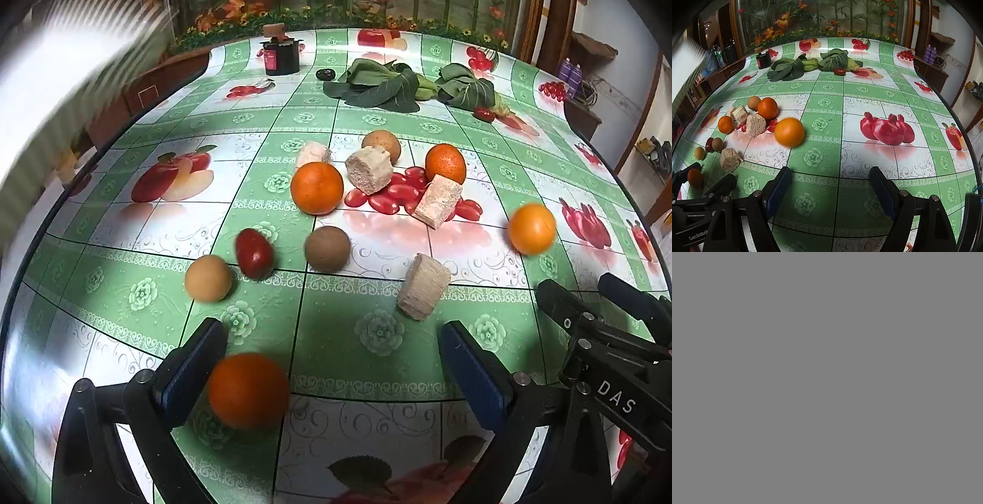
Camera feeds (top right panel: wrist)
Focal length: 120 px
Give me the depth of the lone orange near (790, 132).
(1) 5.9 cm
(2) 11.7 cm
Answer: (2) 11.7 cm
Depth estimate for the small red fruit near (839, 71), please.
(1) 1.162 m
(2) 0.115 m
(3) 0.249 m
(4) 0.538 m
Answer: (3) 0.249 m
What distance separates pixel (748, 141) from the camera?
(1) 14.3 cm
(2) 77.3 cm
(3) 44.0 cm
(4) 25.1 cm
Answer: (1) 14.3 cm
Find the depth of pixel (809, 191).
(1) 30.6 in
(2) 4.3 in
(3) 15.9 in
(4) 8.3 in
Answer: (2) 4.3 in
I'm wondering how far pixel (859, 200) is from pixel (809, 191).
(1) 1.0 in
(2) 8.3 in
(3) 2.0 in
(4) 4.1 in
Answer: (3) 2.0 in
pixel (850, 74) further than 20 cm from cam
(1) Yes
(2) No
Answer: (1) Yes
